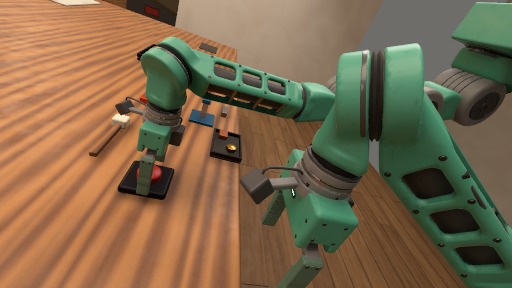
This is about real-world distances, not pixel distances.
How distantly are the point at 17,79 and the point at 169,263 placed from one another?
74.9 centimetres

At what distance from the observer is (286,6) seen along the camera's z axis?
309.0 centimetres

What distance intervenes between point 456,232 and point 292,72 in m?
3.568

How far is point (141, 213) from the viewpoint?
473mm

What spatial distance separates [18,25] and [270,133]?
212.8 centimetres

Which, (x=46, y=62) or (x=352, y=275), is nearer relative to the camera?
(x=46, y=62)

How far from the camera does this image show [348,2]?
3117 mm

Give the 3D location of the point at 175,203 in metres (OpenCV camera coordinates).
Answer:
(-0.182, 0.135, 0.522)

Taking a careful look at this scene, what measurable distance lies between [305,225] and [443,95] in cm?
52.7

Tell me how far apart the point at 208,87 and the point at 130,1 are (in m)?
3.259

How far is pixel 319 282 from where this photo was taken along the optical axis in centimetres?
132.7

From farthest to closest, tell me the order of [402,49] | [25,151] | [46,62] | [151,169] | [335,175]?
[46,62]
[25,151]
[151,169]
[335,175]
[402,49]

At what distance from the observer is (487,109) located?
0.554 m

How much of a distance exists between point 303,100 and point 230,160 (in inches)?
13.32

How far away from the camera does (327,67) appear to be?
3.571 metres

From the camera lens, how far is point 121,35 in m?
1.387

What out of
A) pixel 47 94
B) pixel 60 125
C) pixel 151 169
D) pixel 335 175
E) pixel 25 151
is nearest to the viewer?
pixel 335 175

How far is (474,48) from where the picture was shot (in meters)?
0.544

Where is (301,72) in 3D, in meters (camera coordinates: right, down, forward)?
(0.707, -1.111, 3.584)

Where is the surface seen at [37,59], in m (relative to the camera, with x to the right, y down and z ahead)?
(-0.784, -0.303, 0.827)

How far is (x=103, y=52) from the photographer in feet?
3.554

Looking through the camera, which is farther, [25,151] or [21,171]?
[25,151]

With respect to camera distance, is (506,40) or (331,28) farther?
(331,28)
